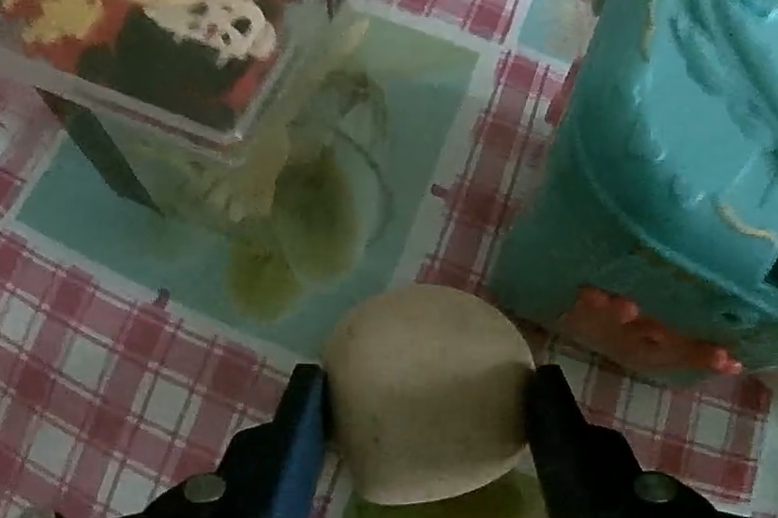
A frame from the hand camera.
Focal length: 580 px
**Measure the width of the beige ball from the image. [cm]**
To fit around the beige ball, the fingers should spread 4.2 cm.

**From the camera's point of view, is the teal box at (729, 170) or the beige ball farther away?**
Depth comparison of the beige ball and the teal box at (729, 170): the farther is the beige ball.

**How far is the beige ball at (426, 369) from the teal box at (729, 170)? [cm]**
The distance from the beige ball at (426, 369) to the teal box at (729, 170) is 7.0 cm.

